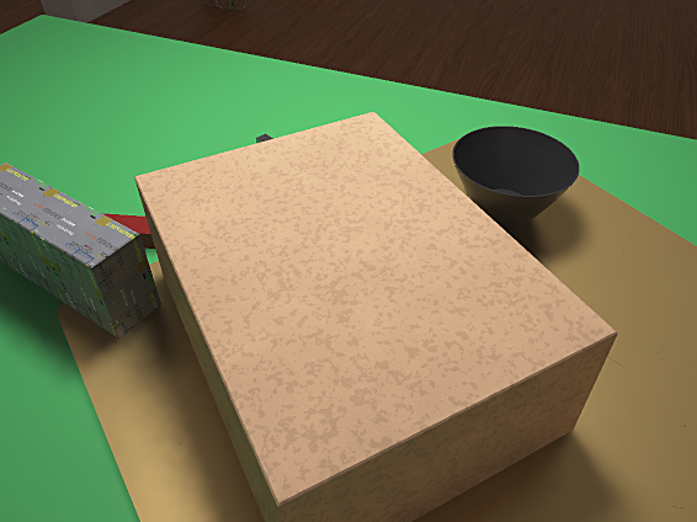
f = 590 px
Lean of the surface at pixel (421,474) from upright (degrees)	0
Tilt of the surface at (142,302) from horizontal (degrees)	90
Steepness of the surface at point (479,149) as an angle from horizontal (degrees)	65
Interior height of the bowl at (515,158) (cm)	4.6
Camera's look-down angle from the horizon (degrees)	44
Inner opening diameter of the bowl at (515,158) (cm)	9.0
